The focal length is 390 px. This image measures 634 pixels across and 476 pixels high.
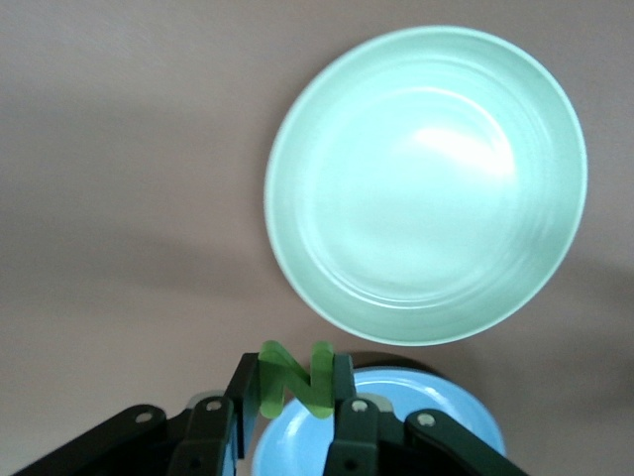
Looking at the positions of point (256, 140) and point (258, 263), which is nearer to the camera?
point (256, 140)

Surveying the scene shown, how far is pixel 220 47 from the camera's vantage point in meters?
0.236

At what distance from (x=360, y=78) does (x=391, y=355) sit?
7.96 inches

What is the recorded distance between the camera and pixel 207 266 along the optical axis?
27.7cm

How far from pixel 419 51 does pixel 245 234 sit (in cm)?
16.0

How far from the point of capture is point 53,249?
27.1 centimetres

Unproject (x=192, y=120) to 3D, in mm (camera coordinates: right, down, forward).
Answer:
(-83, -79, 248)

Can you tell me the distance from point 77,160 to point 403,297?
0.793ft

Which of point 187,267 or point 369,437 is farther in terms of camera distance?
point 187,267

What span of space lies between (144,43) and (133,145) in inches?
2.48

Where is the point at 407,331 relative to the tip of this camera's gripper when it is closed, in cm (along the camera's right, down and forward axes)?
(7.2, 0.1, 10.6)

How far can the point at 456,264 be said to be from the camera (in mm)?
272

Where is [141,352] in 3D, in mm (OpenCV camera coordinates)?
(-139, 86, 296)

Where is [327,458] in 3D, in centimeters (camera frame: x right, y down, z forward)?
(0.2, 5.0, 8.7)

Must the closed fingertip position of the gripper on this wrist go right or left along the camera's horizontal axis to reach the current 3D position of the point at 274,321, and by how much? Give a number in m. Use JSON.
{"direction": "left", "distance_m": 0.024}

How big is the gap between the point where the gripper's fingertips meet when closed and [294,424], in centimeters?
15.4

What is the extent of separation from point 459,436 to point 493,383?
0.240 metres

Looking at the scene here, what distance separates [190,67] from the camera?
0.784ft

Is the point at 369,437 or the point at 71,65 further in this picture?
the point at 71,65

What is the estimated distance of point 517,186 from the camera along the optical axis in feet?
0.841

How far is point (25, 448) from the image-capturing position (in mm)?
320

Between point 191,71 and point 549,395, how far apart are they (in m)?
0.364

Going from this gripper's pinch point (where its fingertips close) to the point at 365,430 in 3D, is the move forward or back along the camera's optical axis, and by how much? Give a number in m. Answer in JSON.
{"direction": "back", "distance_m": 0.060}

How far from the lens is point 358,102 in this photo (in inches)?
9.35

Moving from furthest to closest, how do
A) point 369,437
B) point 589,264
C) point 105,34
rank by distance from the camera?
point 589,264 > point 105,34 > point 369,437

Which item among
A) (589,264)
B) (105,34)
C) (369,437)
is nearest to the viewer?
(369,437)

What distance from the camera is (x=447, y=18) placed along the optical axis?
23.4 centimetres
